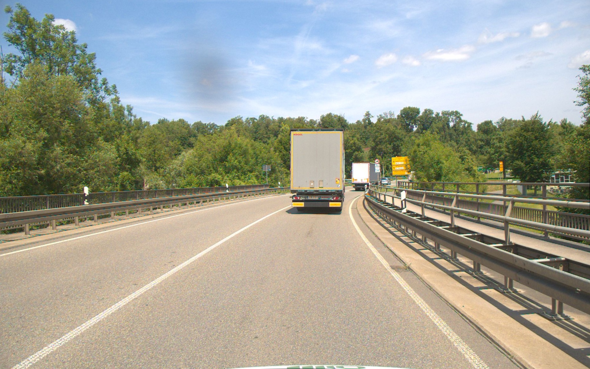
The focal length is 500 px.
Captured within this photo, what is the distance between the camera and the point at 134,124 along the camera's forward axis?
70499 mm

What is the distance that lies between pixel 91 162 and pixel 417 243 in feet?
62.8

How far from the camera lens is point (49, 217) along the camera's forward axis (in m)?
13.7

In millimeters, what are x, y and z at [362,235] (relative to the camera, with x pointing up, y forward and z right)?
(-1508, 14505, 1840)

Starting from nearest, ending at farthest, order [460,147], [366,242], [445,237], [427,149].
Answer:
[445,237], [366,242], [427,149], [460,147]

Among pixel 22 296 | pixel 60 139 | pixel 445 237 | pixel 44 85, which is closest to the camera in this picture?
pixel 22 296

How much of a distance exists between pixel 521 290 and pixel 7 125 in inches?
1000

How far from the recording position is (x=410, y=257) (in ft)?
32.6

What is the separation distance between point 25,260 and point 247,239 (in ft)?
17.7

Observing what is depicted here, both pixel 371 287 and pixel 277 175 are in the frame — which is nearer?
pixel 371 287

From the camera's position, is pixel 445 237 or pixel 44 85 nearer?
pixel 445 237

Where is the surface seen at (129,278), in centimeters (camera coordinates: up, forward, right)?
(-148, 793, -272)

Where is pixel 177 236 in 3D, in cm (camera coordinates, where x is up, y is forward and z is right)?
(-146, 1391, -343)

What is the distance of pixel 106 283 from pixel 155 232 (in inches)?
298

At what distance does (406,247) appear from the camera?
11.4 m

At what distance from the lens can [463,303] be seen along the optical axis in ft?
20.1

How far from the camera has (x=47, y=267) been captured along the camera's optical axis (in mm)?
8790

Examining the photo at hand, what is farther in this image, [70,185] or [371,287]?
[70,185]

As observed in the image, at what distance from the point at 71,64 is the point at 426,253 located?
25602 mm

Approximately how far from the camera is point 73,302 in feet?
21.0

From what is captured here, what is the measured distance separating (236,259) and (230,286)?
2.57 metres

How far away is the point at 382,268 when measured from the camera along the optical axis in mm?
9096

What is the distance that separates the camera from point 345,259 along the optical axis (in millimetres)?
10009
